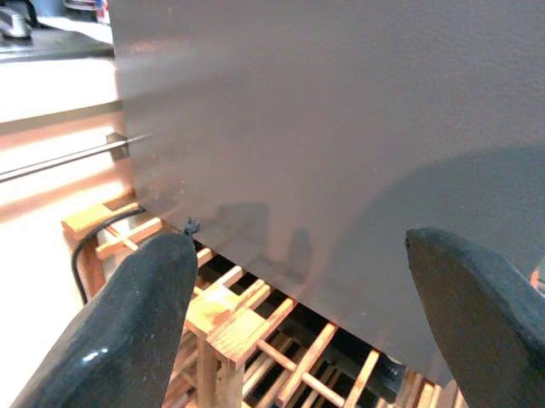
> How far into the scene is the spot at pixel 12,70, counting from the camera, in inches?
It's roughly 12.7 in from the lens.
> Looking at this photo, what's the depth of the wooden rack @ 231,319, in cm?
The camera is 31.6 cm from the wooden rack @ 231,319.
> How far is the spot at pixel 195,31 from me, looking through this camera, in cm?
I'd say 28.4 cm.
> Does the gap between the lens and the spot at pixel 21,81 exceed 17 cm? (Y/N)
Y.
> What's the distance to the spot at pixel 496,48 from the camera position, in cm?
That's 17.0 cm.
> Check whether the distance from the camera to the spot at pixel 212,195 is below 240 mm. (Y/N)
N.
